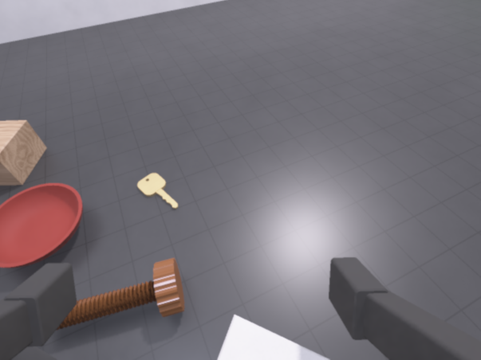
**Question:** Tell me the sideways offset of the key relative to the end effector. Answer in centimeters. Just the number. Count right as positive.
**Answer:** -6.4

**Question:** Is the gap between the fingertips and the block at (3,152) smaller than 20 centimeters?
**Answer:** No.

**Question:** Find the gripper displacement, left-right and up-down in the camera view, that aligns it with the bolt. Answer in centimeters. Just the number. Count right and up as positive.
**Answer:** -5.6, -6.1

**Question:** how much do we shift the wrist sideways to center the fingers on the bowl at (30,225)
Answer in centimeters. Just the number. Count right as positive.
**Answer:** -17.9

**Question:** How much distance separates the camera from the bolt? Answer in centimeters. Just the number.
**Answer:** 19.2

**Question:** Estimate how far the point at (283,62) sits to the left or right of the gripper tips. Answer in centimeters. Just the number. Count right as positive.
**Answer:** +11.2

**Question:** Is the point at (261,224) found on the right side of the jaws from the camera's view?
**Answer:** Yes.

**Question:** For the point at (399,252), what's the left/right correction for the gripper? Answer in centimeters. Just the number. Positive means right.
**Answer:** +16.0

